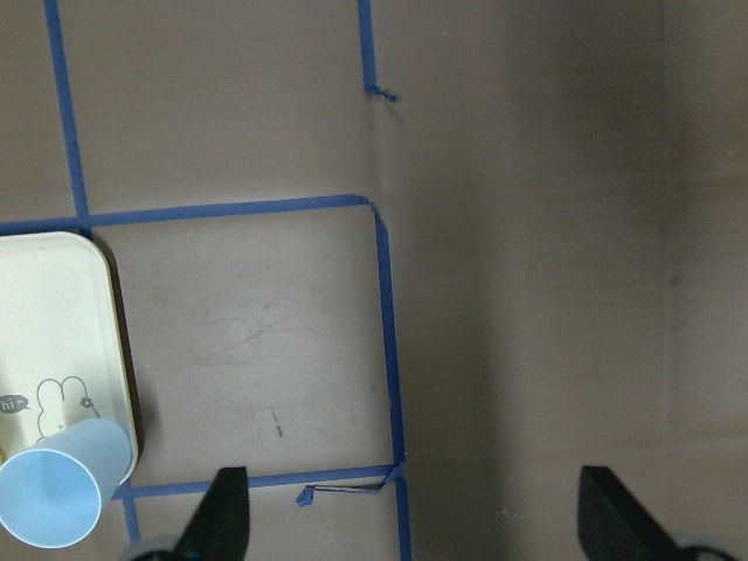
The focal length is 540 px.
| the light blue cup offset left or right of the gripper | 27.3 cm to the left |
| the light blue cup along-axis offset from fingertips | 26.4 cm |
